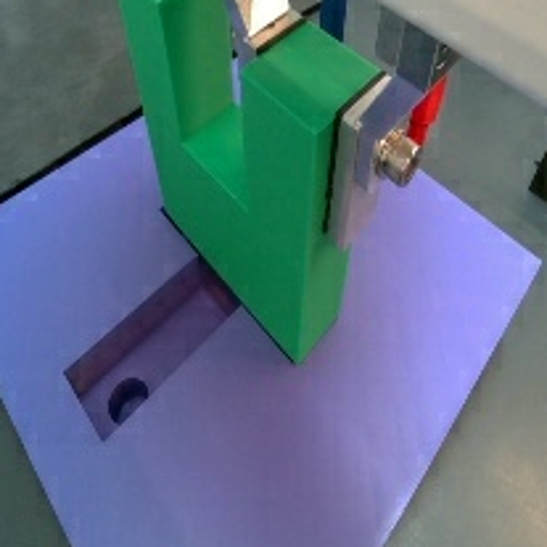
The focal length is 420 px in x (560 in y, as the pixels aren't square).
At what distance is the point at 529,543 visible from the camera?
0.661 feet

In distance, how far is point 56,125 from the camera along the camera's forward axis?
12.77 inches

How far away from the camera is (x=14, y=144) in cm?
30.9

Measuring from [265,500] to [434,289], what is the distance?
0.380ft

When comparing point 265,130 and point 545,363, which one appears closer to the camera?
point 265,130

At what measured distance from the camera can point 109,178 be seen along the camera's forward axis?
245mm

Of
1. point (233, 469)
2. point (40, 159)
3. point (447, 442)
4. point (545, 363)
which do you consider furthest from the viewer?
point (40, 159)

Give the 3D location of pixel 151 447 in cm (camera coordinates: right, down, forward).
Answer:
(-4.9, 5.3, 16.8)

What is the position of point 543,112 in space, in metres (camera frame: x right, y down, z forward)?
(0.257, -0.115, 0.383)

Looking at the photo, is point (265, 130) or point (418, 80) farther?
point (265, 130)

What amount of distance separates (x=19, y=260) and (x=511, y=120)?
1.314ft

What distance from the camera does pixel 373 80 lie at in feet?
0.390

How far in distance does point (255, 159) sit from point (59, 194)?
0.509ft

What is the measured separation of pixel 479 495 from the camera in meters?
0.213

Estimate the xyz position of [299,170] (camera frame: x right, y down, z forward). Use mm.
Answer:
(8, -22, 120)

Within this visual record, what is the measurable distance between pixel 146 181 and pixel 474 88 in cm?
32.9

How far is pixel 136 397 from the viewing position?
0.214 meters

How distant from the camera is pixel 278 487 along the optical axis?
16.1 cm

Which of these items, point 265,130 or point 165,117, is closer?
point 265,130

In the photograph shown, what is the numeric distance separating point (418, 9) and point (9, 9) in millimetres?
343

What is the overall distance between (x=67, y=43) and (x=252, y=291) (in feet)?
0.835

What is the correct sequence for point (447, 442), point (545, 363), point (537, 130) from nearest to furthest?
point (447, 442)
point (545, 363)
point (537, 130)

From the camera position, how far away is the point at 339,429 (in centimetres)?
17.3
